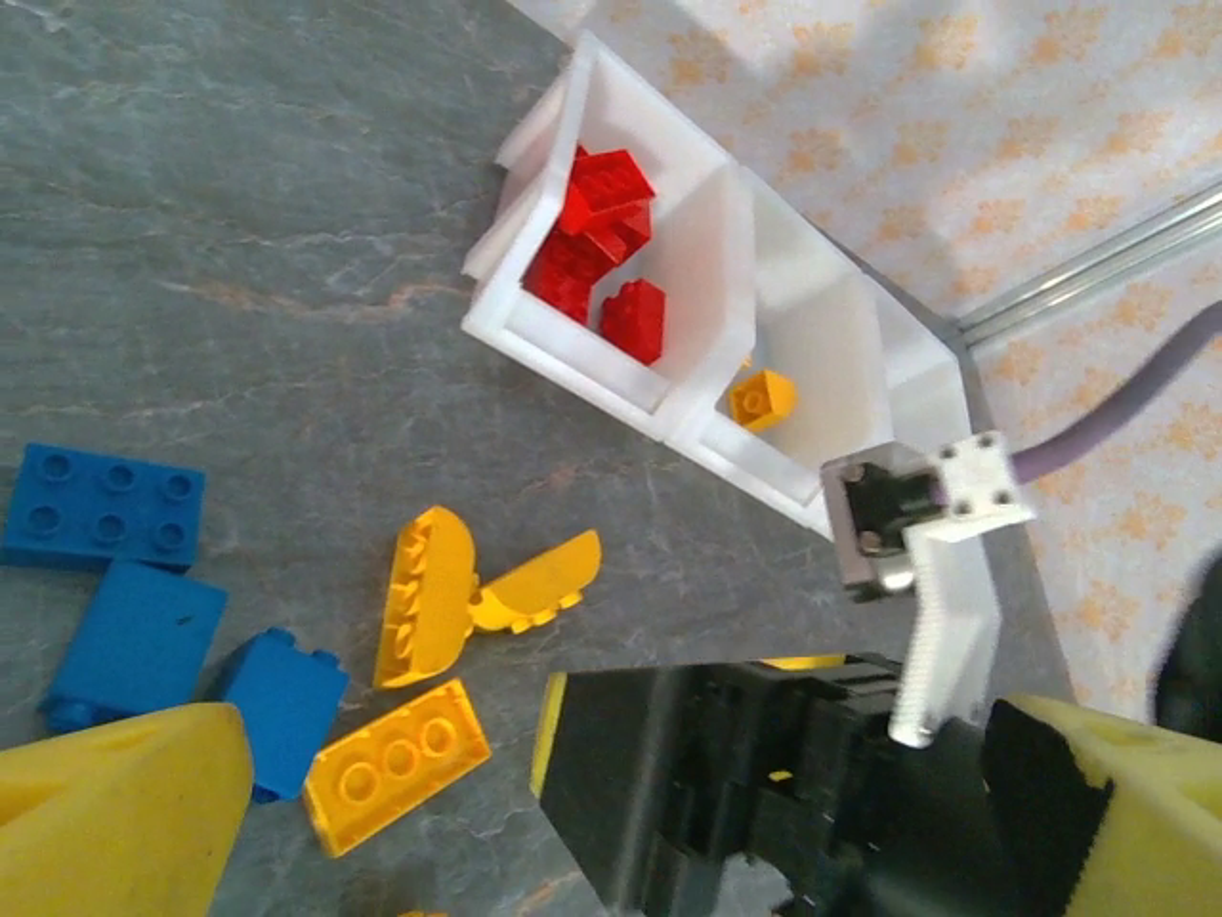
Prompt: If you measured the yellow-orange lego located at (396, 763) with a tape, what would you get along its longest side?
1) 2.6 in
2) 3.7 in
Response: 1

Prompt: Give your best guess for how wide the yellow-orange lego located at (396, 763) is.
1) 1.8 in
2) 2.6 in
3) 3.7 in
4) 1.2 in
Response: 4

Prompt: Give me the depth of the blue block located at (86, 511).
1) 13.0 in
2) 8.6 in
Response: 2

